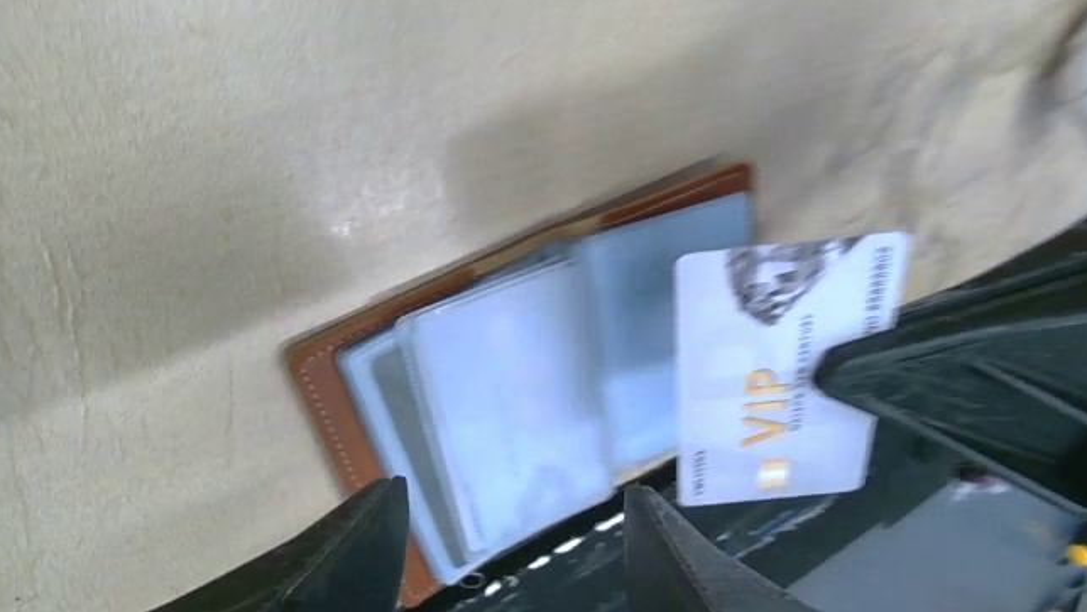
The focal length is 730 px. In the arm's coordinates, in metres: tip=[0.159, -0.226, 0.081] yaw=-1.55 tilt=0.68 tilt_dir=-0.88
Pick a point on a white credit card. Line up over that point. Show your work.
White credit card: pixel (776, 301)
Going straight down, the gripper lands at: (388, 375)
Offset right in the image ≈ 0.078 m
Offset up in the image ≈ 0.026 m
Image right, in the arm's axes = (cos(yaw), sin(yaw)) = (cos(-1.55), sin(-1.55)) = (0.021, -1.000)
Image up, in the arm's axes = (-sin(yaw), cos(yaw)) = (1.000, 0.021)
Move = offset right · image right + offset up · image up = 0.078 · (0.021, -1.000) + 0.026 · (1.000, 0.021) = (0.028, -0.077) m
Goal = tip + move = (0.159, -0.226) + (0.028, -0.077) = (0.187, -0.303) m
Length of the move = √(0.028² + (-0.077)²) = 0.082 m
Lined up before the move (within 0.02 m)? 0.082 ≥ 0.02, so no
